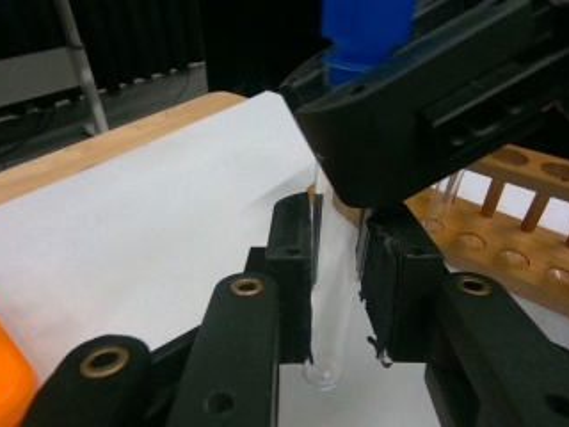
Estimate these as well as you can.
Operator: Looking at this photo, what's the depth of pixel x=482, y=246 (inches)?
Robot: 10.8 inches
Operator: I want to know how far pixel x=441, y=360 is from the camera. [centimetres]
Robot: 7.0 centimetres
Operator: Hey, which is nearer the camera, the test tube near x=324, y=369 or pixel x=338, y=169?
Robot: pixel x=338, y=169
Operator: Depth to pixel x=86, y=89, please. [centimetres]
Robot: 157.6 centimetres
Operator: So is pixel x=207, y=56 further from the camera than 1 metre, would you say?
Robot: yes
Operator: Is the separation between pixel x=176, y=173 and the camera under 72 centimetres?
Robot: yes
